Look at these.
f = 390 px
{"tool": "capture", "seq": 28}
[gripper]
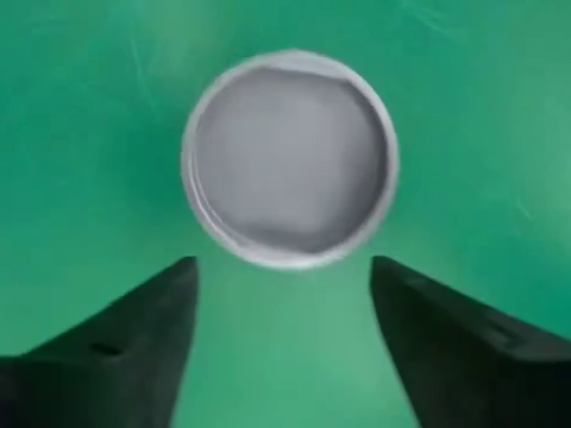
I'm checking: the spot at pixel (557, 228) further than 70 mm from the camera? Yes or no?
Yes
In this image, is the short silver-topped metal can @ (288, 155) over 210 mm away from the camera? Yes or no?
No
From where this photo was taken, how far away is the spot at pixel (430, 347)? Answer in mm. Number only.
81
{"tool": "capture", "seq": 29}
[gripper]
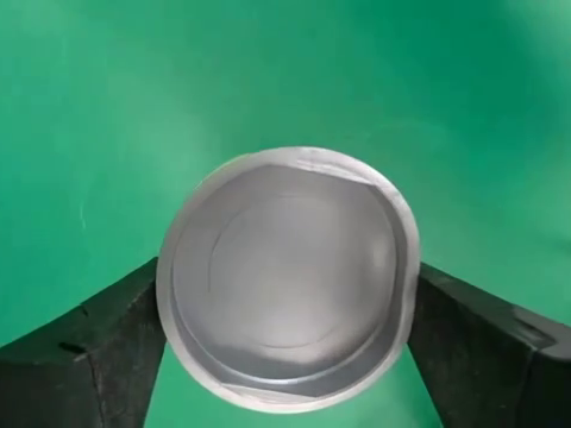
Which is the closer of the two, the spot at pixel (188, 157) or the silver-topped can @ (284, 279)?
silver-topped can @ (284, 279)
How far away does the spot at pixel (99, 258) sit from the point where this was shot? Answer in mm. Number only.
279
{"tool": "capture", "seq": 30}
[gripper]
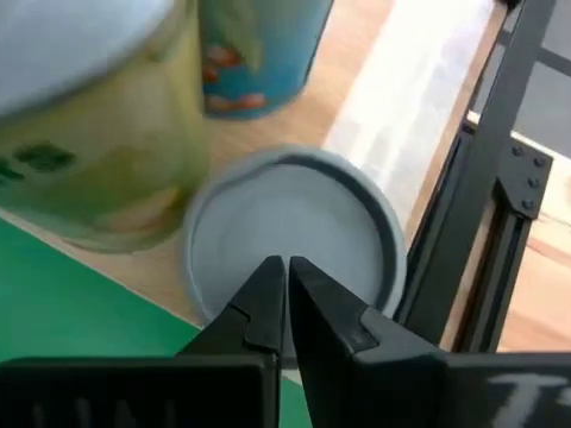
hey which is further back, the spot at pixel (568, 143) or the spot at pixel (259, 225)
spot at pixel (568, 143)
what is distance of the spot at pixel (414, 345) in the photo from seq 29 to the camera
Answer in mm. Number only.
99
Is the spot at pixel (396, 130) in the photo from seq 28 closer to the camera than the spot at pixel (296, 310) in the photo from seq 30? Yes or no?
No
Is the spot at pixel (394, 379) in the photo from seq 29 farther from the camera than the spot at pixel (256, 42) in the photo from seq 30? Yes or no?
Yes
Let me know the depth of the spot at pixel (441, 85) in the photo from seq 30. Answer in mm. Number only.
179
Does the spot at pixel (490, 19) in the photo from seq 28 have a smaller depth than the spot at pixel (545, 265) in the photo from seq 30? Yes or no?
Yes
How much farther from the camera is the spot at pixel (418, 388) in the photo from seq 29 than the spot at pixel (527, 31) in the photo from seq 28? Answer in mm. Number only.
156
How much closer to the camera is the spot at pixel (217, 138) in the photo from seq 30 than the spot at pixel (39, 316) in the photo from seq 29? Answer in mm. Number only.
129
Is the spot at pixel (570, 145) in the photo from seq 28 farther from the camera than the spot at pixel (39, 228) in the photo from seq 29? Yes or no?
No
